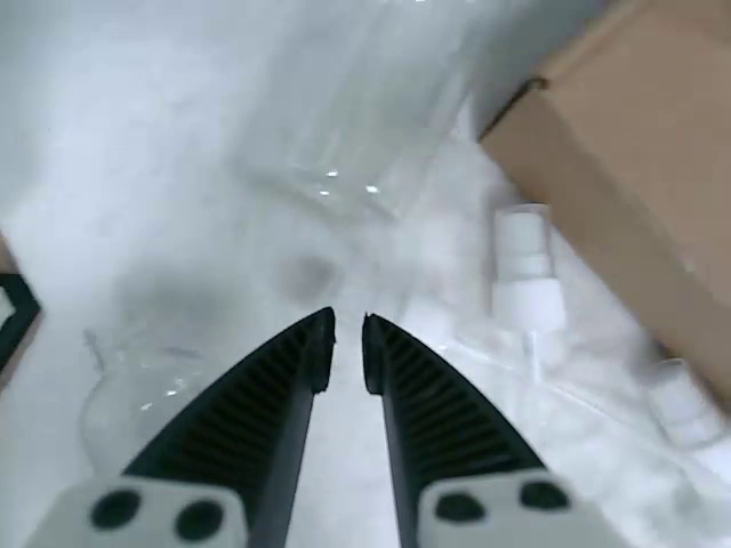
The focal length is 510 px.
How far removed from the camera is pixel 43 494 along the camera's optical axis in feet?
0.556

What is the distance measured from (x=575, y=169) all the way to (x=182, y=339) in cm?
14.1

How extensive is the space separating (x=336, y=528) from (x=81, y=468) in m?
0.088

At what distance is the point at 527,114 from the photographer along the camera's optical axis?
15.6cm

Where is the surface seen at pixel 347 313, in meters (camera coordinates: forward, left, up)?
(0.186, 0.010, -0.014)

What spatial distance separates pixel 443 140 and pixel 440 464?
0.137 m

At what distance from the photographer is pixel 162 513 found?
0.071 meters

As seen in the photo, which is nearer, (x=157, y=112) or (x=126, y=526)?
(x=126, y=526)

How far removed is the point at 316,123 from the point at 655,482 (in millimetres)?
185

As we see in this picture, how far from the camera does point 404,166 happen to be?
19.4 centimetres

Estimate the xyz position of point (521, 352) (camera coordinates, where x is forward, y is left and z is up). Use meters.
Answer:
(0.191, -0.054, -0.029)

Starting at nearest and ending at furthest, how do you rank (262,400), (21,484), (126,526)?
(126,526) → (262,400) → (21,484)

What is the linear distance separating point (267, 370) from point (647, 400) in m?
0.150

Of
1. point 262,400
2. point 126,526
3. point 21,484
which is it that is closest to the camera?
point 126,526

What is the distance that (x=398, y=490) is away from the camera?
0.092 m

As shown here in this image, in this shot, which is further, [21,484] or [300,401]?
[21,484]

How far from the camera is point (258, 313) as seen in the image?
0.600 ft

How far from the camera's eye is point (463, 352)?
189mm

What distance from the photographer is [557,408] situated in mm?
192

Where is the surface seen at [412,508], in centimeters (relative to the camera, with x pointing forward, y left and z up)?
(8.0, -0.6, -3.6)

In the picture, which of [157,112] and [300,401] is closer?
[300,401]

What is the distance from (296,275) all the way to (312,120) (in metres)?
0.059

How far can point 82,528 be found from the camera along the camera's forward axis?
0.225 feet
